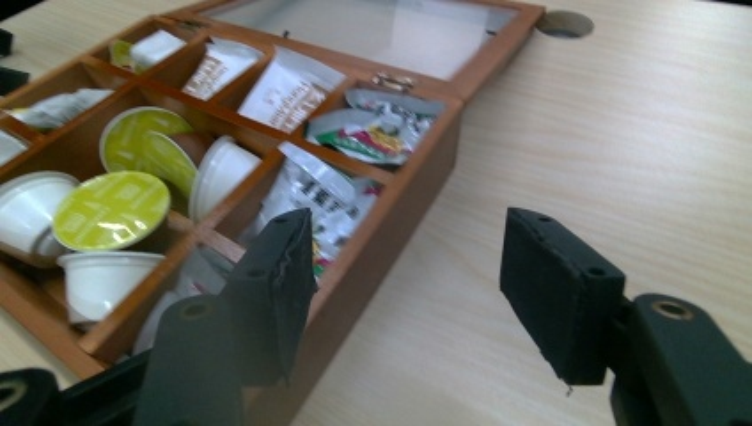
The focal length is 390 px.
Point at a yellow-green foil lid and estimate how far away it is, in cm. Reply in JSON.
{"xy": [114, 210], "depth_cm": 19.3}
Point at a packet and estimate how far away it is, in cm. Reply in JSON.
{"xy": [297, 84], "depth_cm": 23.7}
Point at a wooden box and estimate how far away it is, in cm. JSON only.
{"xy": [64, 148], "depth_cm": 22.2}
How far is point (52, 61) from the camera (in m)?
0.378
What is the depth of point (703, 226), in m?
0.207
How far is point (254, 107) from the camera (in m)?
0.233
